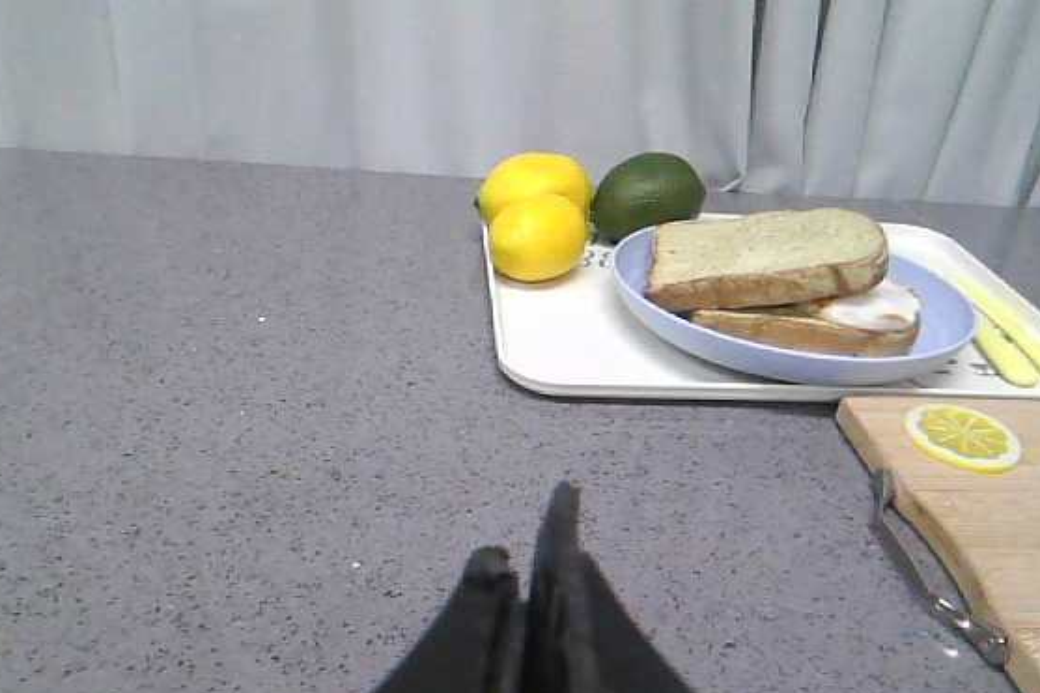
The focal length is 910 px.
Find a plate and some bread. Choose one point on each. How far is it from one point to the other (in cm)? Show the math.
Plate: pixel (947, 316), depth ≈ 58.0 cm
Bread: pixel (815, 253), depth ≈ 55.0 cm
Gap in the image plane ≈ 9.8 cm
Depth gap = 58.0 - 55.0 = 3.0 cm
Straight-line distance = sqrt(gap in the image plane^2 + depth gap^2) = sqrt(9.8^2 + 3.0^2) = 10.2 cm
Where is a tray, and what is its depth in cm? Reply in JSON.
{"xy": [570, 340], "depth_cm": 56.2}
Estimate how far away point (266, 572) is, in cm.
37.4
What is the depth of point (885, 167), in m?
0.847
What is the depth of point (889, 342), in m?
0.535
